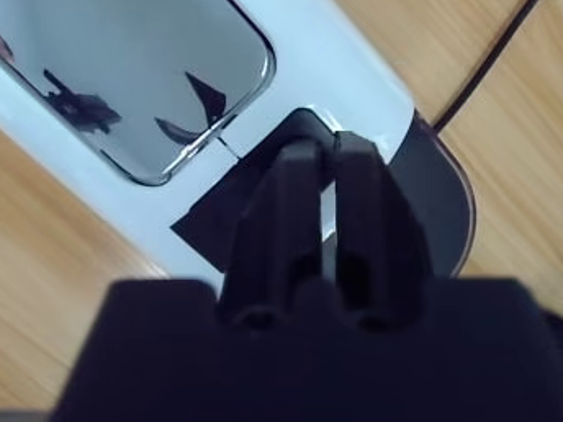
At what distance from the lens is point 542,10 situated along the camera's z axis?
0.326m

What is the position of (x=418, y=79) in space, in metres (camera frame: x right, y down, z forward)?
(0.098, -0.094, 0.335)

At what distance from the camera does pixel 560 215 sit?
373 millimetres

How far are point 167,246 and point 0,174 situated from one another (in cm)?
26.0

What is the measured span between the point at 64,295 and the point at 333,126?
305 mm

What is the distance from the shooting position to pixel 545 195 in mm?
368

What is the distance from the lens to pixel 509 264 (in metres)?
0.383

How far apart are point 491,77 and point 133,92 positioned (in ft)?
0.975

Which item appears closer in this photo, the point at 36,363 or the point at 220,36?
the point at 220,36

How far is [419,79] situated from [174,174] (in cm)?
25.9

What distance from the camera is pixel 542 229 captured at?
37.6cm

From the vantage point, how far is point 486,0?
32.1cm

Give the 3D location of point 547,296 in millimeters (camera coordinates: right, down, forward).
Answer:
(219, 71, 394)

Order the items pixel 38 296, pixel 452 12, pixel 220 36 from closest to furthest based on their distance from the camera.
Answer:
pixel 220 36 < pixel 452 12 < pixel 38 296

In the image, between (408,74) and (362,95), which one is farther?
(408,74)

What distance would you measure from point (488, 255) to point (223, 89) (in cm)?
32.3

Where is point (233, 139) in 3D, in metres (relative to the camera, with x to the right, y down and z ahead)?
(-0.012, -0.018, 0.123)

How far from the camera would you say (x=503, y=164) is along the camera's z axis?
14.10 inches

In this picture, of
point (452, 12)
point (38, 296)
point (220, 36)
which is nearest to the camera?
point (220, 36)

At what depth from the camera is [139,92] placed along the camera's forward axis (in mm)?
119

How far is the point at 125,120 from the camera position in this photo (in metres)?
0.122
